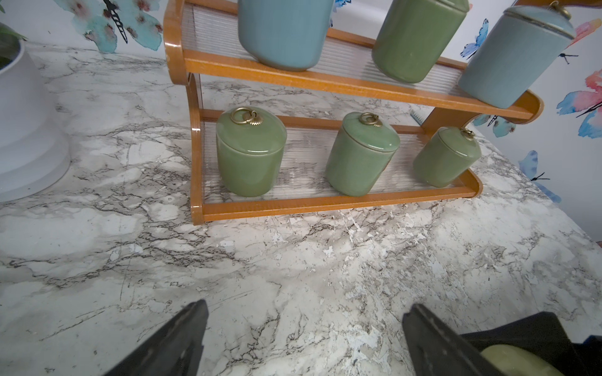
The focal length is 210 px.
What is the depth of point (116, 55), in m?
0.379
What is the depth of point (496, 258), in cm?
34.8
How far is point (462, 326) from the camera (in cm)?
26.4
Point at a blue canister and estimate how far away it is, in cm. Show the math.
Position in the image: (531, 33)
Endpoints: (492, 29), (541, 74)
Apparent size = sqrt((541 - 492)^2 + (74 - 29)^2) = 67 px
Real size: about 7.9 cm
Depth = focal length * real size / apparent size = 210 * 7.9 / 67 = 24.8 cm
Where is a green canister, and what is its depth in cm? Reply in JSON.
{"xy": [450, 152], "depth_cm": 33.1}
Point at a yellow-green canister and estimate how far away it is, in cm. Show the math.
Position in the image: (367, 141)
Endpoints: (335, 138), (383, 169)
Apparent size = sqrt((383 - 335)^2 + (169 - 138)^2) = 57 px
Real size: about 7.3 cm
Depth = focal length * real size / apparent size = 210 * 7.3 / 57 = 26.9 cm
